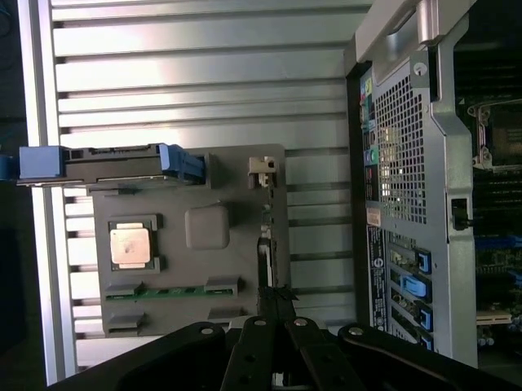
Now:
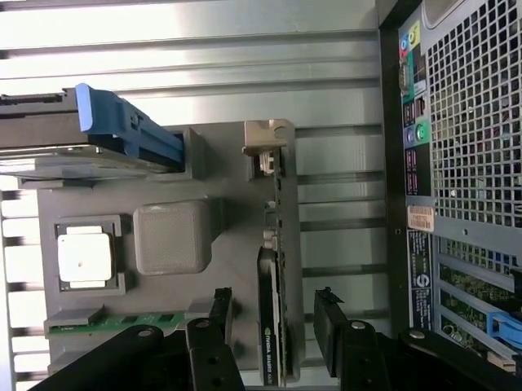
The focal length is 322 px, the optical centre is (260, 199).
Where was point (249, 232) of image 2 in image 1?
[251, 226]
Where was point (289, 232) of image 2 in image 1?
[279, 227]
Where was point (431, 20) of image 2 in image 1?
[377, 80]
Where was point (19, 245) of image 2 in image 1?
[78, 237]
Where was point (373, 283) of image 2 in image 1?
[343, 266]
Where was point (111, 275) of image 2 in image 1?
[149, 259]
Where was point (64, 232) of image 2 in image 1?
[115, 227]
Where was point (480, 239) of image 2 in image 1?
[402, 230]
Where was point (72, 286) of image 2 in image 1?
[120, 267]
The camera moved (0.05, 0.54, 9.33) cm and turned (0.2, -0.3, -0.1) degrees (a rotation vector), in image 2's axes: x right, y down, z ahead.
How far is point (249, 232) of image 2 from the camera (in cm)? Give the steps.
Match in image 1: (251, 226)
Lens distortion: small
Corrected for the turn = (251, 226) rotated by (-0.2, 0.3, 0.1) degrees = (253, 227)
Parallax in y = 227 - 232 = -5 px, too small to triangulate
Depth ≈ 26.8 cm
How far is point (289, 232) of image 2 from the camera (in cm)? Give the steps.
Match in image 1: (279, 227)
Lens distortion: small
Corrected for the turn = (279, 227) rotated by (-0.2, 0.3, 0.1) degrees = (281, 228)
Parallax in x = 281 - 289 = -8 px, too small to triangulate
Depth ≈ 26.8 cm
